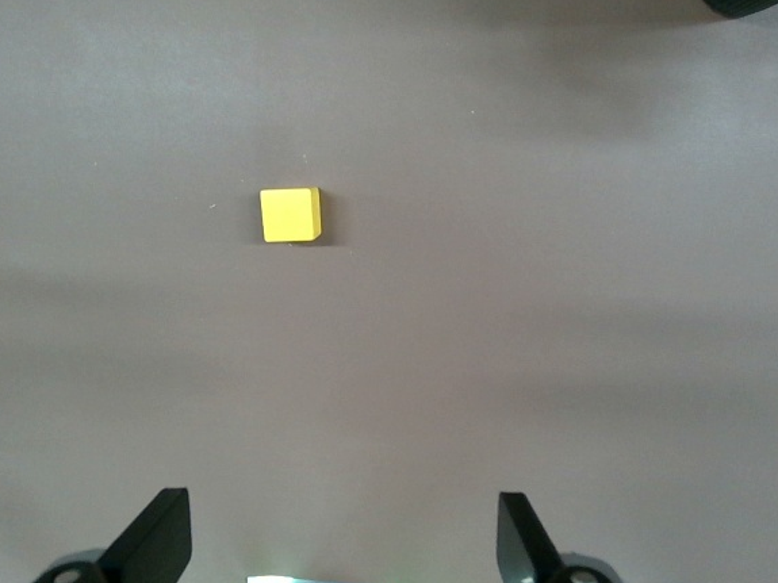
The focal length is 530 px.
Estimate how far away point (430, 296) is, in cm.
56.8
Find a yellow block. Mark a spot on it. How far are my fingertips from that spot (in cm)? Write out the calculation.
Where the fingertips would meet: pixel (349, 505), depth ≈ 16.4 cm
Yellow block: pixel (291, 210), depth ≈ 50.4 cm
Ahead = object depth - fingertip depth = 50.4 - 16.4 = 34.0 cm
Right of the fingertips ≈ -7.8 cm
Down from the fingertips ≈ -16.0 cm
Distance = sqrt(ahead^2 + right^2 + down^2) = sqrt(34.0^2 + (-7.8)^2 + (-16.0)^2) = 38.4 cm
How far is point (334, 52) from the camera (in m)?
0.51
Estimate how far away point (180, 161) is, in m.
0.55
